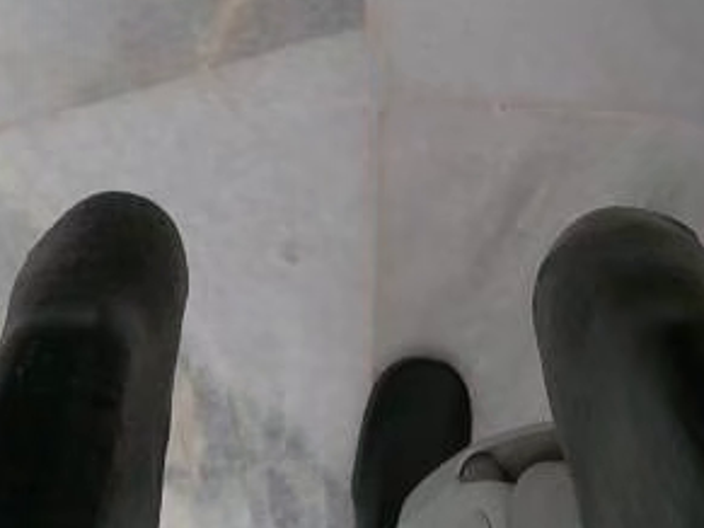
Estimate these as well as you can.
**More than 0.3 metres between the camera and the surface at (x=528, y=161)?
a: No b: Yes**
b: Yes

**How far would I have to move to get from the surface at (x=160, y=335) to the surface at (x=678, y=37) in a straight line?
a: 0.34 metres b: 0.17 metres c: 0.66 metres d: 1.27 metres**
c: 0.66 metres

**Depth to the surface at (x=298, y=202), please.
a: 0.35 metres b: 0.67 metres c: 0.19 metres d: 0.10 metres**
b: 0.67 metres

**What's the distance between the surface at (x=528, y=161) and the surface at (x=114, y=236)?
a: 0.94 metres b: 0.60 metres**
b: 0.60 metres

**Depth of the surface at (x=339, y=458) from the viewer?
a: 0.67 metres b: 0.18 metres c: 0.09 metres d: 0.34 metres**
a: 0.67 metres

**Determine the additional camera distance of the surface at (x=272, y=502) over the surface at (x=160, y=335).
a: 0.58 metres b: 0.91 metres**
a: 0.58 metres

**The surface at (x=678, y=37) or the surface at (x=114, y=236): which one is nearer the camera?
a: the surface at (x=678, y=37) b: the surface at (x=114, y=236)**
b: the surface at (x=114, y=236)

